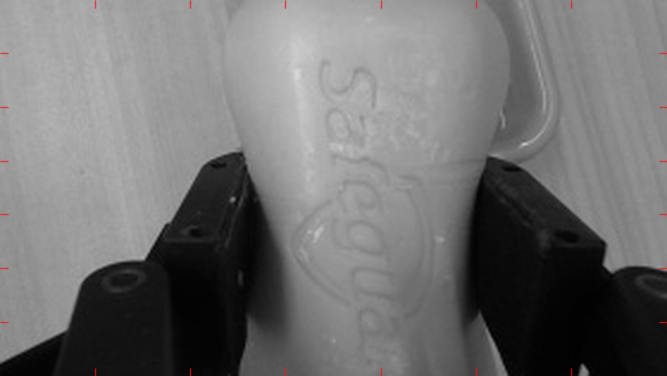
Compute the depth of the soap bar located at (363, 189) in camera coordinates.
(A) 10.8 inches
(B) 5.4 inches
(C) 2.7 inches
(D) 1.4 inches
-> (C)
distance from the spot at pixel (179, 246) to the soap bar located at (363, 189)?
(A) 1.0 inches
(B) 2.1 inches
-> (A)
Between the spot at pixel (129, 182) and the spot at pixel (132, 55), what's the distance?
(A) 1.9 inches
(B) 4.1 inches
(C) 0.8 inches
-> (A)
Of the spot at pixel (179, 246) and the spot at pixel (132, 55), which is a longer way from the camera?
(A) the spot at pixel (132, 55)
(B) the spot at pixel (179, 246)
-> (A)
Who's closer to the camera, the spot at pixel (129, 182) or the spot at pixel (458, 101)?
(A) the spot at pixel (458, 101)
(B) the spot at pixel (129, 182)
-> (A)
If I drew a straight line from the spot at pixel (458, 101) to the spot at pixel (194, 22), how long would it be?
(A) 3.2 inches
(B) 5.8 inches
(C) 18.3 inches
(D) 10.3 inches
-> (B)
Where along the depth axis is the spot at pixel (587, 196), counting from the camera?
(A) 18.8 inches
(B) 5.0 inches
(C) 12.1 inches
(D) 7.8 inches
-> (D)
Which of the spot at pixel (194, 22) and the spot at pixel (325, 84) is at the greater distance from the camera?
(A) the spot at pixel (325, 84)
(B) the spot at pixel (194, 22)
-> (B)
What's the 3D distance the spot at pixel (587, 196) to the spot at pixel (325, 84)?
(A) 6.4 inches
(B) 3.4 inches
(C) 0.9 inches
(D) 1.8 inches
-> (A)
